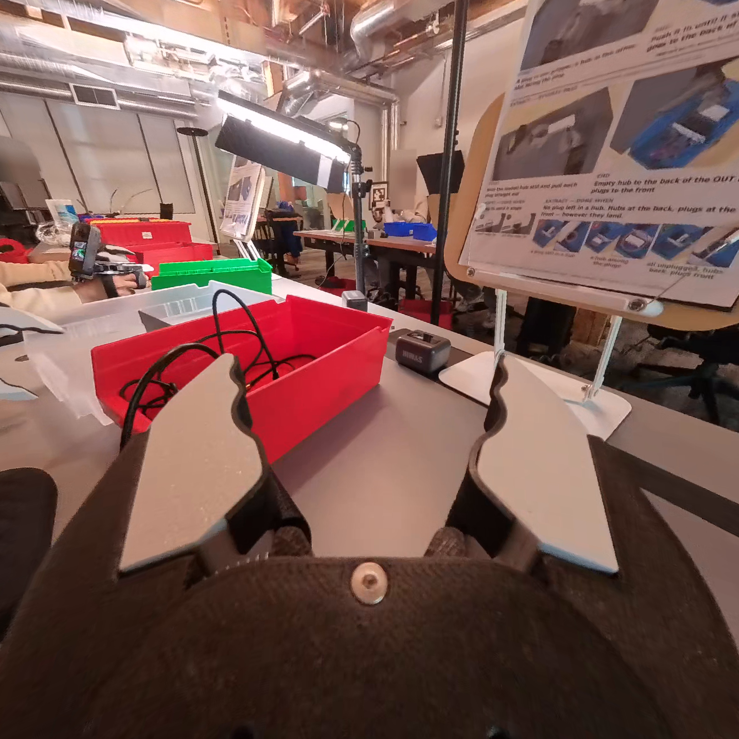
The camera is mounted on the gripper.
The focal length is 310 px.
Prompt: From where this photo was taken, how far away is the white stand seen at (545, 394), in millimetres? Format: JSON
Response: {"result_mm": 99}

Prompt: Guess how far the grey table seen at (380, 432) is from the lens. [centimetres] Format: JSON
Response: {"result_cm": 37.4}

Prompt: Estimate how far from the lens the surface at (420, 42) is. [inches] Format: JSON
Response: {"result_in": 145.9}

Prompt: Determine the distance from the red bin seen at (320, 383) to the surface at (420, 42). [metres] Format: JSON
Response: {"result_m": 5.216}

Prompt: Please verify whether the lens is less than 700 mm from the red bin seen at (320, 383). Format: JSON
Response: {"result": true}

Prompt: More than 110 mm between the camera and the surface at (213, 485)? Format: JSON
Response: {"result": false}

